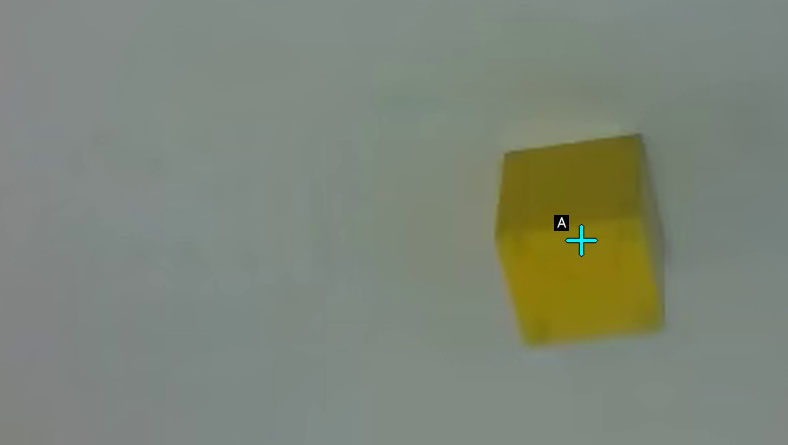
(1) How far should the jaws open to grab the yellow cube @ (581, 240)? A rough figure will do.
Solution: around 5 centimeters
